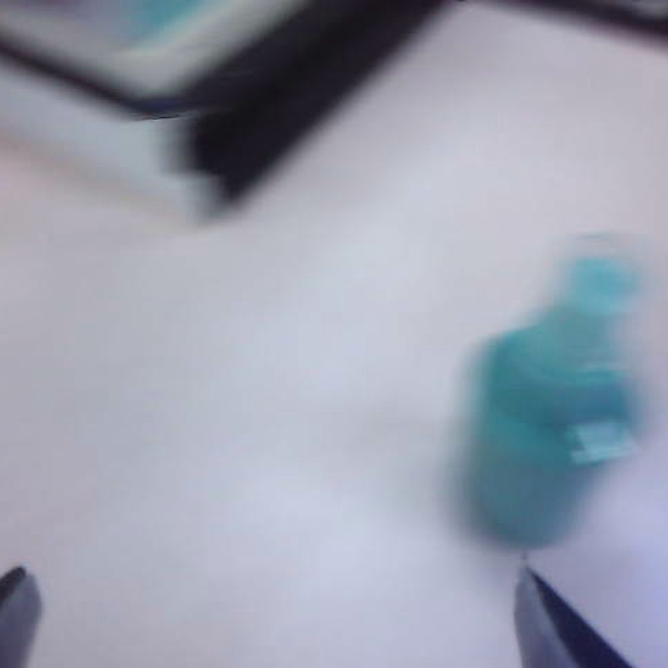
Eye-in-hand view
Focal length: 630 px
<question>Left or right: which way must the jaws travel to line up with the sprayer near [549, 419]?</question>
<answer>Right.</answer>
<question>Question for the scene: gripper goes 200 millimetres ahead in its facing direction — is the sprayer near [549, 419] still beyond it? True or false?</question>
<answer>False.</answer>
